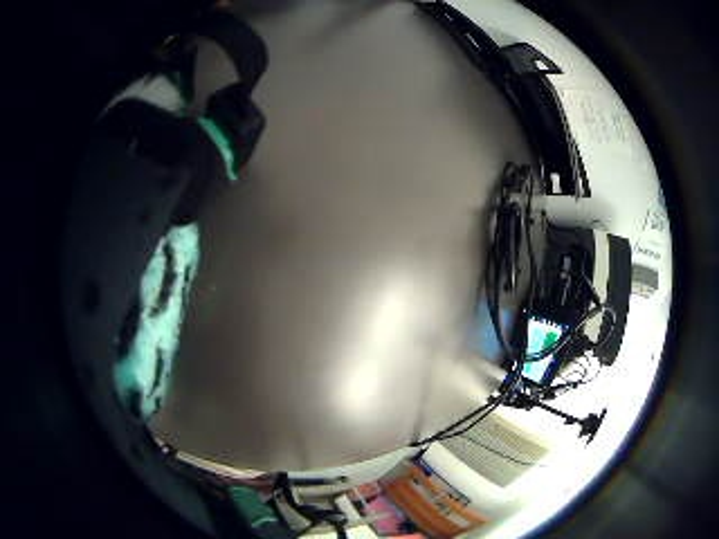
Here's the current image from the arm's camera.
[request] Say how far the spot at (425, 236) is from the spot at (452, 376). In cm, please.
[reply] approx 12 cm
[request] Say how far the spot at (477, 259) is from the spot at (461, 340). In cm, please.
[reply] approx 7 cm
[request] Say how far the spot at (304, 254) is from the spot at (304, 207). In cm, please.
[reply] approx 3 cm
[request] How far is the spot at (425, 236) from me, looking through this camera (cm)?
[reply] That's 10 cm.
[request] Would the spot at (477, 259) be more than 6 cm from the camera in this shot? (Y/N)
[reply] Y
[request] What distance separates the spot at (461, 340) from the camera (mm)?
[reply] Maybe 118 mm.
